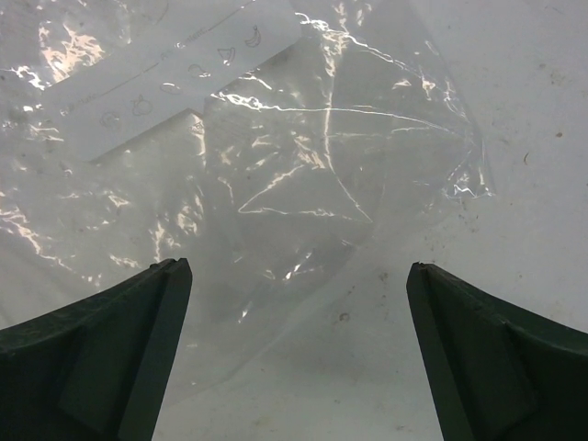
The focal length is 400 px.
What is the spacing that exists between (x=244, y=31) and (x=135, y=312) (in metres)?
0.16

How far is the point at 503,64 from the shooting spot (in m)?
0.24

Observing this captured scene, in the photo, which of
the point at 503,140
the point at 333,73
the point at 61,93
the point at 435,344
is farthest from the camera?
the point at 503,140

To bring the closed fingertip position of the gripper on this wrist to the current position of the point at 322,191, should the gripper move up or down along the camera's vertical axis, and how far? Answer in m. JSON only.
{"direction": "up", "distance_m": 0.035}

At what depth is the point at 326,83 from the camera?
0.727 feet

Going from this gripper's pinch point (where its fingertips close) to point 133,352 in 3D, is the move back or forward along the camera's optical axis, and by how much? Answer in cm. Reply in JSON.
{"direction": "back", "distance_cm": 4.6}

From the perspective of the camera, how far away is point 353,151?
0.23 metres

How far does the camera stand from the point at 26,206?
0.660ft

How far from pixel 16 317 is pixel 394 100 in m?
0.23

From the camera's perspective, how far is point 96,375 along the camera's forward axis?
8.6 cm

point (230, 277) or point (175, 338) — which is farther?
point (230, 277)

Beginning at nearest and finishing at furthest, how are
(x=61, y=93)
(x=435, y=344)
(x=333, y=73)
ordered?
(x=435, y=344)
(x=61, y=93)
(x=333, y=73)

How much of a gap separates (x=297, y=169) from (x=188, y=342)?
0.376 ft

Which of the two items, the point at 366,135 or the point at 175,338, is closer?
the point at 175,338

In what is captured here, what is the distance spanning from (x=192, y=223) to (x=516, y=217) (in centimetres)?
20.4

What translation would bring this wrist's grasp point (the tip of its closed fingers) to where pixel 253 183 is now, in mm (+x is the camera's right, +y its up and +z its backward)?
(-24, 38, -71)

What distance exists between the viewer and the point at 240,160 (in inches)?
8.58

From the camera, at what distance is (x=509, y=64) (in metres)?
0.24

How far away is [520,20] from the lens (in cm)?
23.9

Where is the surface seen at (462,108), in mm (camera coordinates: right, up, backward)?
(103, 68, -239)

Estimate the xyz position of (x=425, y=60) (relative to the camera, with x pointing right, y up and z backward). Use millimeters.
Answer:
(78, 94, -231)

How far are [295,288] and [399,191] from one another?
85 mm

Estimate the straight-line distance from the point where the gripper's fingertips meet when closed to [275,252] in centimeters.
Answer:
8.0

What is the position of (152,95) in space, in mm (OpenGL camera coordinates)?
(-72, 64, -206)

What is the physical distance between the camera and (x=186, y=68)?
0.679 ft

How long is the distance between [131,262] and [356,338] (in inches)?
5.42
